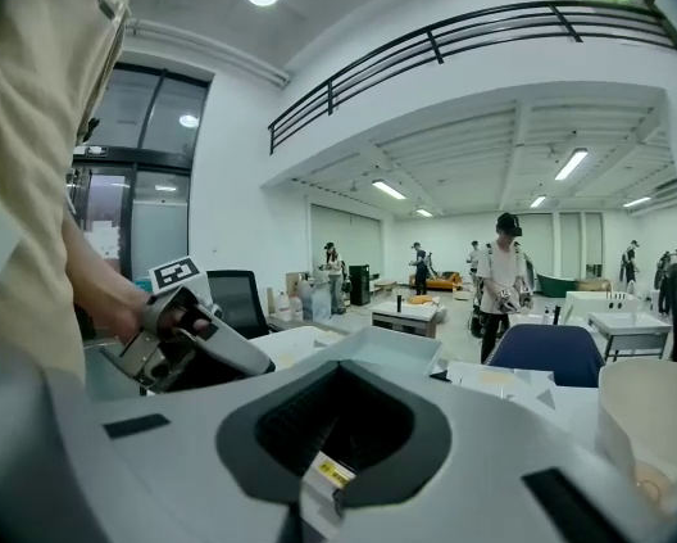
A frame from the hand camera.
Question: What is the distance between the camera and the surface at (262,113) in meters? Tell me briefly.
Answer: Looks like 2.96 metres.

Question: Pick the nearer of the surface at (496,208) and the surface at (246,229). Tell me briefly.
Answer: the surface at (246,229)

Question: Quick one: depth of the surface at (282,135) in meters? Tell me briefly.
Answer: 2.92 metres or so.

